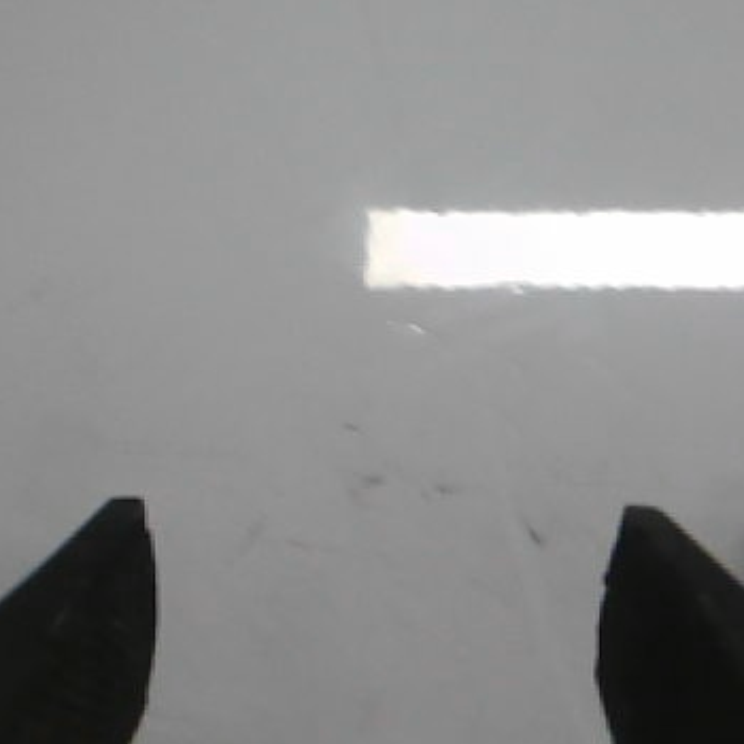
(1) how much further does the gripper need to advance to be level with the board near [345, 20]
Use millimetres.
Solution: 284 millimeters
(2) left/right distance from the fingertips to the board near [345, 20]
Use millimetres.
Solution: Left by 11 millimeters
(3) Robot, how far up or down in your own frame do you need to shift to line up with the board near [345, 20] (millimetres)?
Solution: Up by 27 millimeters
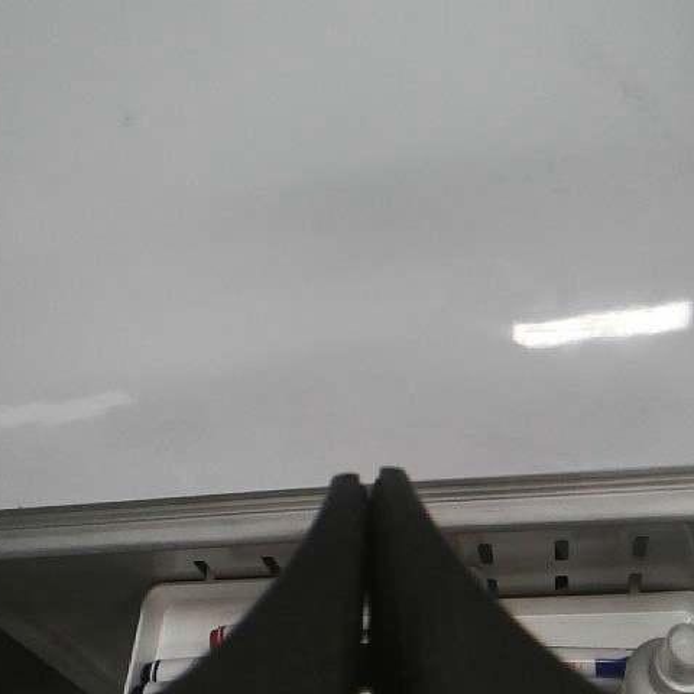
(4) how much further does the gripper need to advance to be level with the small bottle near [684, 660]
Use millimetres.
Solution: 114 millimeters
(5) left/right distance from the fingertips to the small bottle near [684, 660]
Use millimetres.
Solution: Right by 120 millimeters
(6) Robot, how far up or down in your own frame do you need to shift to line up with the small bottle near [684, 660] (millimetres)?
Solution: Down by 145 millimeters
